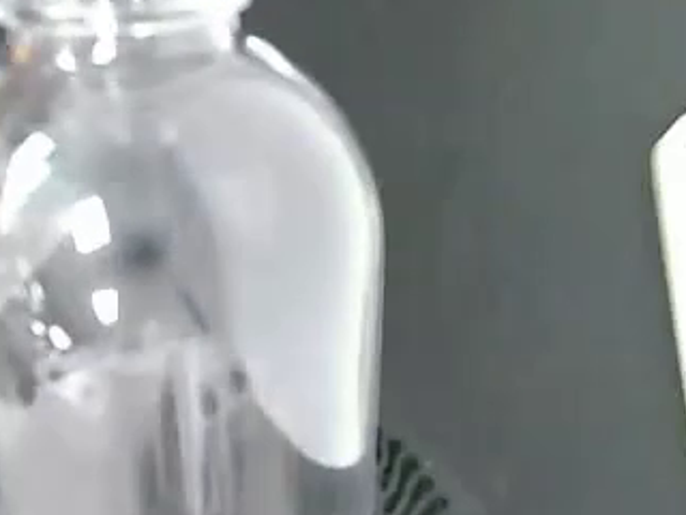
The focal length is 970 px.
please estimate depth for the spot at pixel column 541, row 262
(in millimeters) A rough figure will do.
270

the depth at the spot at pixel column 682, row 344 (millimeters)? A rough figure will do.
295

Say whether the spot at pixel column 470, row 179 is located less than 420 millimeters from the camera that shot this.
Yes.

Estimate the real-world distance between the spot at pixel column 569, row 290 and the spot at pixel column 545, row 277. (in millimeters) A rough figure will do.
8

